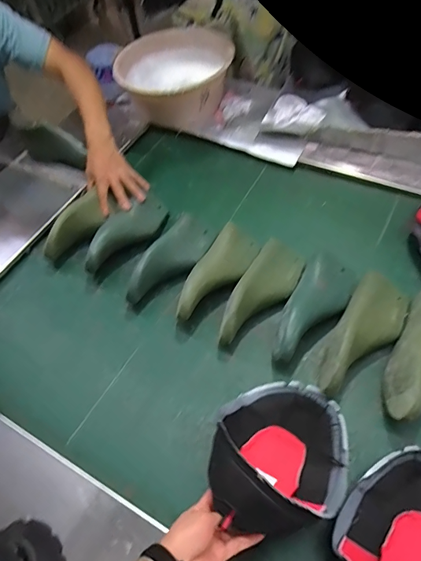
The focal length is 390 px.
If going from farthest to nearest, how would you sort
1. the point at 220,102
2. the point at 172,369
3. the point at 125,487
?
the point at 220,102
the point at 172,369
the point at 125,487

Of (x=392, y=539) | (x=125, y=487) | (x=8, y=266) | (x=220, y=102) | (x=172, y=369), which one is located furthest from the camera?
(x=220, y=102)

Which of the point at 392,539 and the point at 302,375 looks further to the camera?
the point at 302,375

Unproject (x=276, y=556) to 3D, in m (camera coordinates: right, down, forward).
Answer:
(0.087, 0.364, 0.520)

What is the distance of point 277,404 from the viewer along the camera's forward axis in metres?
0.633

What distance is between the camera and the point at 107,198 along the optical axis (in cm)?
87.8

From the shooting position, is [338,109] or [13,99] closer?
[338,109]

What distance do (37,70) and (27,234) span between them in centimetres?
46.7

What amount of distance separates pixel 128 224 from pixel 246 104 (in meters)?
0.491

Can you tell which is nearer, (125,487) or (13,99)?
(125,487)

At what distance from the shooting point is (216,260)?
760 mm

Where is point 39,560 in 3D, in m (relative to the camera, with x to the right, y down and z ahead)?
(-0.222, 0.363, 0.509)

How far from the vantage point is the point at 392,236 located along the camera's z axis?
80.0cm

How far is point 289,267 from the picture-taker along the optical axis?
2.503 ft

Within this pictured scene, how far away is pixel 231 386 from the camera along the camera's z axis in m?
0.672

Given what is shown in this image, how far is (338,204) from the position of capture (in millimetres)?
877

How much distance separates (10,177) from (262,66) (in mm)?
751

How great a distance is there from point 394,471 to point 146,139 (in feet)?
3.036

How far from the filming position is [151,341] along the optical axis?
0.724 metres

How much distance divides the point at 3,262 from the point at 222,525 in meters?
0.667

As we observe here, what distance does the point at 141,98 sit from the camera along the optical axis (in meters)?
0.992

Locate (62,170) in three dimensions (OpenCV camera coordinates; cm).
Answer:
(-38.2, -28.5, 101.5)

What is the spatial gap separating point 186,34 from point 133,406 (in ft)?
3.357
